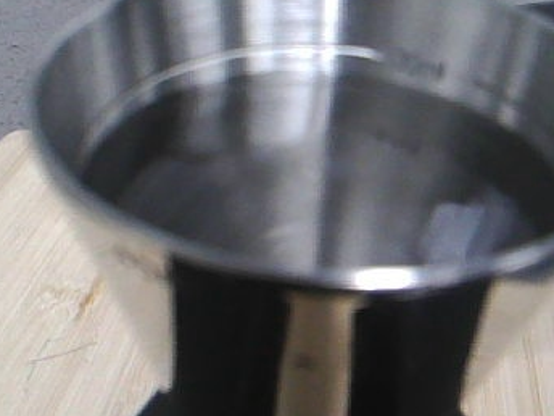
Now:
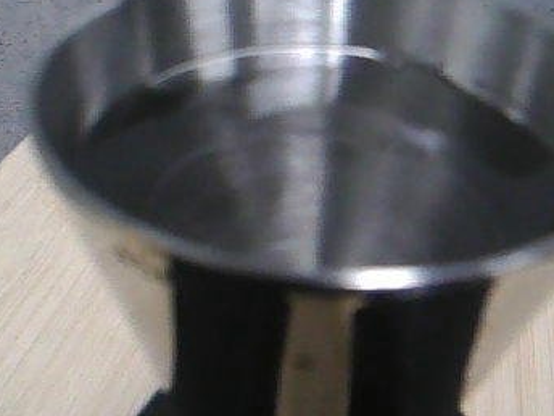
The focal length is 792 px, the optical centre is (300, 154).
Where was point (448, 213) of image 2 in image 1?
moved
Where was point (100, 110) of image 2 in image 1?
moved
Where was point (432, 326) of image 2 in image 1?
on the gripper
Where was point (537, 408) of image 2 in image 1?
out of view
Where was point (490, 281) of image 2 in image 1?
on the gripper
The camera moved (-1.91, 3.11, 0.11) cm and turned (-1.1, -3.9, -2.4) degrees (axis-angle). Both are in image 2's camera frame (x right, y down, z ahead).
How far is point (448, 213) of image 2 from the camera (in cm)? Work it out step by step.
Match in image 1: it moved, so can't triangulate
Estimated depth ≈ 8.9 cm
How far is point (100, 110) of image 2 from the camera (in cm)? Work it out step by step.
Match in image 1: it moved, so can't triangulate
Estimated depth ≈ 7.6 cm
